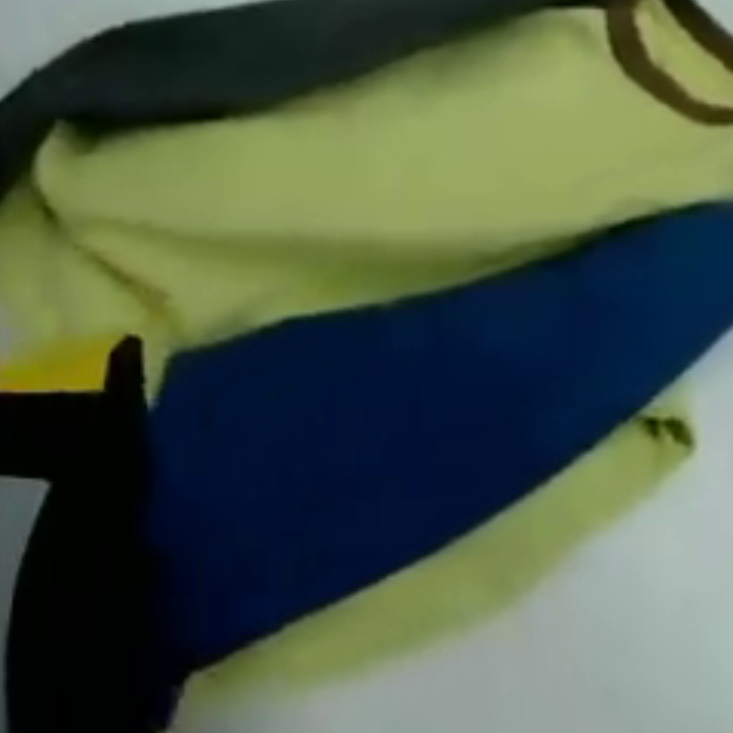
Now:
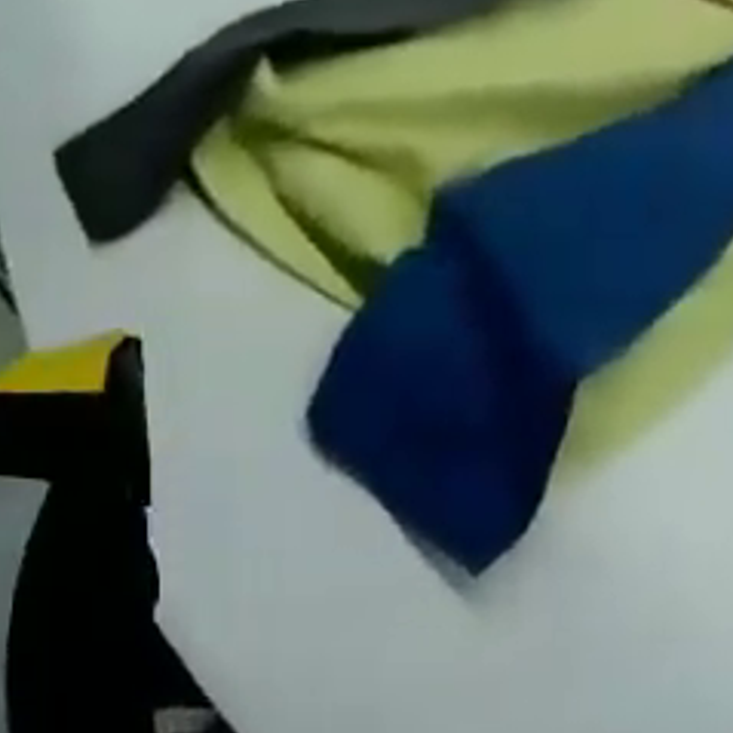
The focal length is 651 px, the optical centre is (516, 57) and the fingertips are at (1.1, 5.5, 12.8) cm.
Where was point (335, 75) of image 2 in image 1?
[133, 159]
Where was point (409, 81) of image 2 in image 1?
[207, 183]
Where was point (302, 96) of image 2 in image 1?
[84, 185]
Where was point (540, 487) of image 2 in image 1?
[166, 714]
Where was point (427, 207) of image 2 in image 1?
[165, 366]
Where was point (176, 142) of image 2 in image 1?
out of view
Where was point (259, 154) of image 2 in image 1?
[48, 241]
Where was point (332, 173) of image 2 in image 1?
[96, 290]
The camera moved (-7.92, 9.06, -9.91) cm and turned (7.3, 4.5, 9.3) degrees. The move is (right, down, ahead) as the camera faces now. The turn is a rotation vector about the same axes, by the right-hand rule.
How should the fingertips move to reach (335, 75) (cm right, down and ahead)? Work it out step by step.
In image 1: (133, 159)
Lens distortion: too large to triangulate
Depth by eye ~ 31.1 cm
Right of the camera ~ -8.8 cm
Down from the camera ~ 0.8 cm
Offset = (right, down, depth) - fingertips = (-8.8, 0.8, 31.1) - (1.1, 5.5, 12.8) = (-9.9, -4.7, 18.3) cm
If I closed now, would that point be between the fingertips? no
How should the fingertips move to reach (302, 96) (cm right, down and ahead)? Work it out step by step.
In image 1: (84, 185)
Lens distortion: too large to triangulate
Depth by eye ~ 29.4 cm
Right of the camera ~ -10.1 cm
Down from the camera ~ 1.8 cm
Offset = (right, down, depth) - fingertips = (-10.1, 1.8, 29.4) - (1.1, 5.5, 12.8) = (-11.2, -3.7, 16.6) cm
If I closed now, would that point be between the fingertips? no
